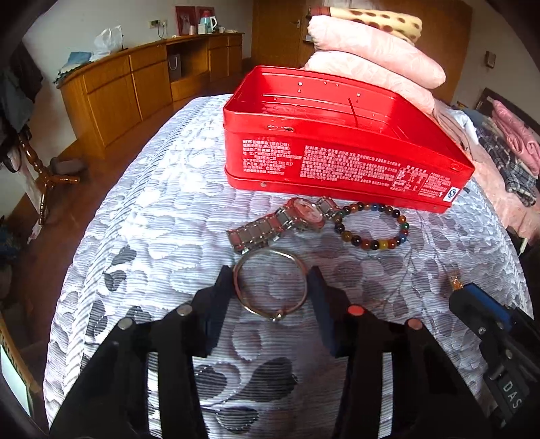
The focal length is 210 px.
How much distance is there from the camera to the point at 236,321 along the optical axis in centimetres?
10.7

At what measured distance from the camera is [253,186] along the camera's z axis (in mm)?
169

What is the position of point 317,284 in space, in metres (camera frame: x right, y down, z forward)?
(0.024, 0.032, 0.102)

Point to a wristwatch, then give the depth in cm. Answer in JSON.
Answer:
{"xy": [287, 220], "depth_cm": 13.6}

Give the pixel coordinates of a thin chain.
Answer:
(456,282)

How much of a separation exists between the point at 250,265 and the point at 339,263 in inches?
2.35

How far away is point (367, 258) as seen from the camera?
0.14 metres

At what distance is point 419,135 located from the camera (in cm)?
22.4

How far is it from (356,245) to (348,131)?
3.18 inches

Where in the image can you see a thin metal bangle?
(271, 285)

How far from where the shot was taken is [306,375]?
3.50 inches

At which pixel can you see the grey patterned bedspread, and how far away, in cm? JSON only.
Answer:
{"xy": [152, 209], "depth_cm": 15.2}

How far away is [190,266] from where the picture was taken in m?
0.13

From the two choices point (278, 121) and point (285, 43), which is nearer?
point (278, 121)

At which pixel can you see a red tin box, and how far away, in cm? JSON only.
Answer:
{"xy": [338, 145], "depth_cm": 13.3}

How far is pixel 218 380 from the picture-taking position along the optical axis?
0.08m

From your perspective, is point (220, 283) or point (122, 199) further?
point (122, 199)

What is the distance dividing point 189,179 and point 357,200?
15.2 cm

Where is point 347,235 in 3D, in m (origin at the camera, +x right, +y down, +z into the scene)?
(0.056, 0.010, 0.145)

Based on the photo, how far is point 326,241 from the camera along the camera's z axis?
14.5 centimetres

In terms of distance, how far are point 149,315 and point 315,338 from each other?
0.327ft

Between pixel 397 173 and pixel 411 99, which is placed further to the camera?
pixel 411 99
